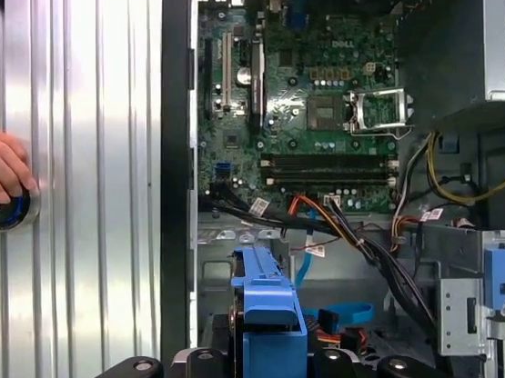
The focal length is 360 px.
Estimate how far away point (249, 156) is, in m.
0.42
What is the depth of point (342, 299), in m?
0.44
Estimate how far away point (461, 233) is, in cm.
30.2
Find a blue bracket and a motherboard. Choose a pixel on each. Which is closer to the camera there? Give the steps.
Blue bracket: pixel (274, 353), depth ≈ 11.9 cm
Motherboard: pixel (287, 74), depth ≈ 42.8 cm
Comparison: 11.9 < 42.8
Closer: blue bracket
